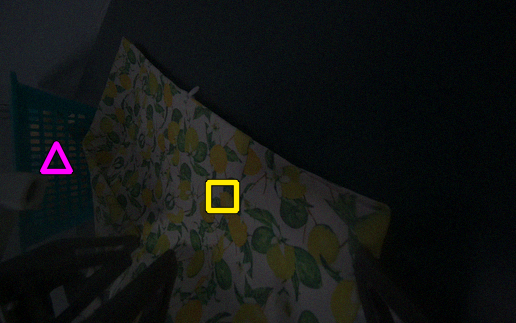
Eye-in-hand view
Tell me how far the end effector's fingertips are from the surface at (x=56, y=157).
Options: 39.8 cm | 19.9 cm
39.8 cm
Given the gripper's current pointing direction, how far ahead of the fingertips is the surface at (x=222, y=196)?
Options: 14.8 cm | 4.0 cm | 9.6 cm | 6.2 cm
6.2 cm
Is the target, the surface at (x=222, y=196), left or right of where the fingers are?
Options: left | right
left
